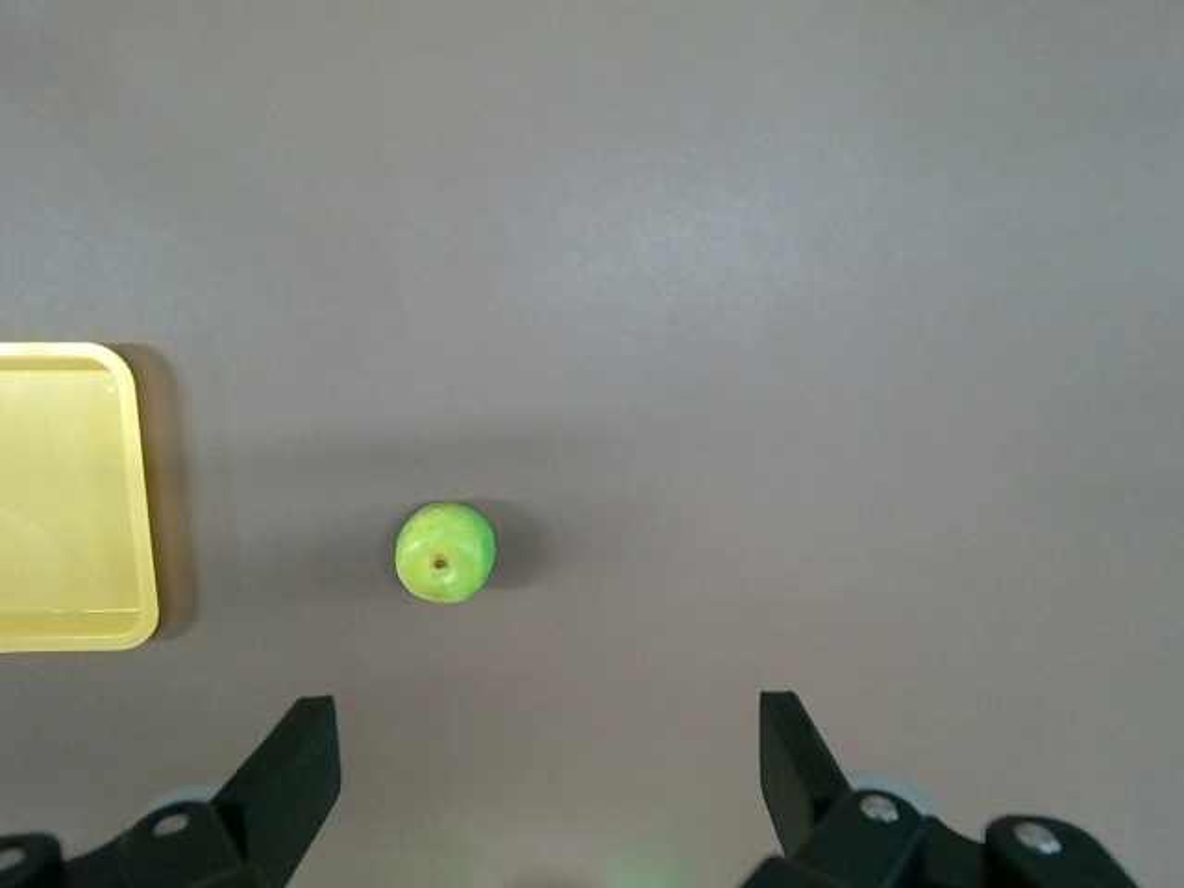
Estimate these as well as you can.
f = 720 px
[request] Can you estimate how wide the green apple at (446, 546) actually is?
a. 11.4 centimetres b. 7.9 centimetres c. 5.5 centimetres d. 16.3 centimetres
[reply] b.
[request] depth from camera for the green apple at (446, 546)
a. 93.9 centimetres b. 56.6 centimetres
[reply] b.
